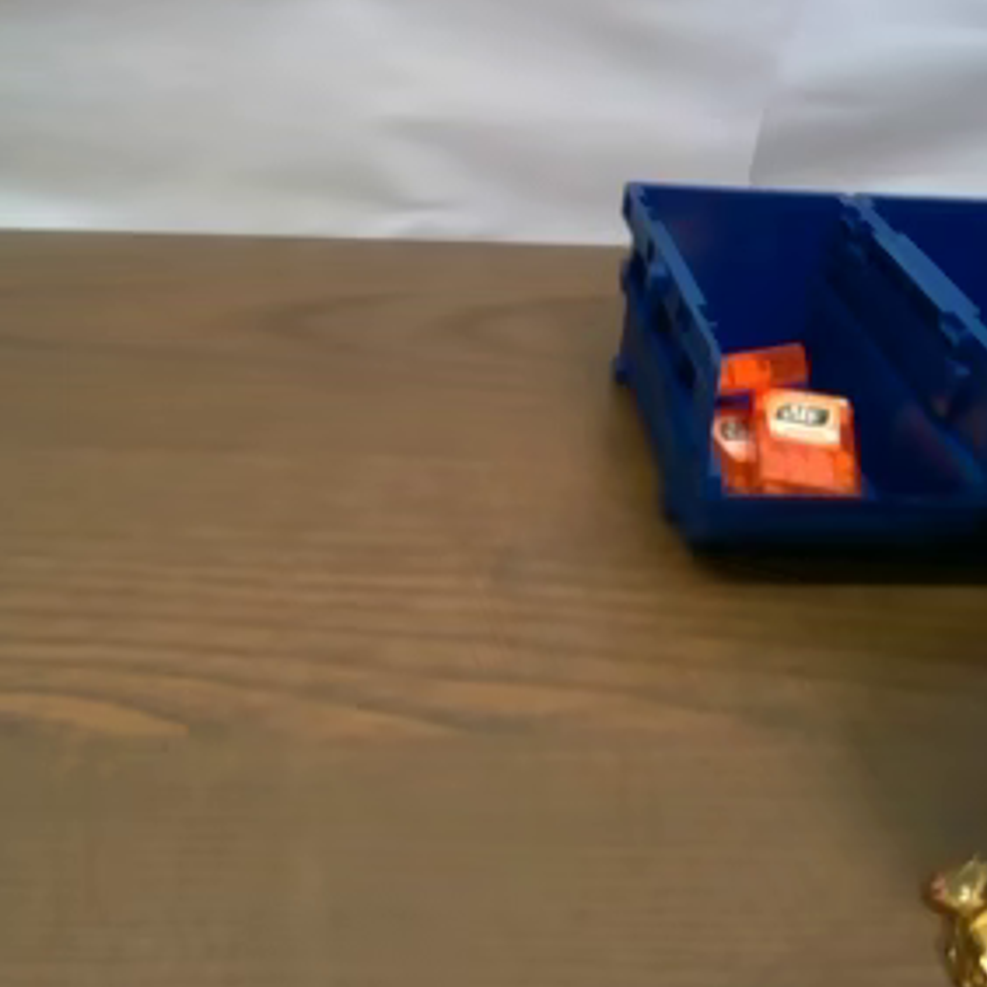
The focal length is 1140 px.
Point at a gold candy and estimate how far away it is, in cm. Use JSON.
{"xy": [985, 957], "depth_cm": 26.9}
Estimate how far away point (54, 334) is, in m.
0.514
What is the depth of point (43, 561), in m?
0.382
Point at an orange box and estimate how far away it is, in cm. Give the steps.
Position in the image: (806, 432)
Edge pixels: (757, 442), (852, 442)
Span in the image = 852 - 757 = 95 px
True span ≈ 3.4 cm
Distance = focal length · true span / span in the image = 1140 · 3.4 / 95 = 40.8 cm
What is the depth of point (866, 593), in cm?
39.1
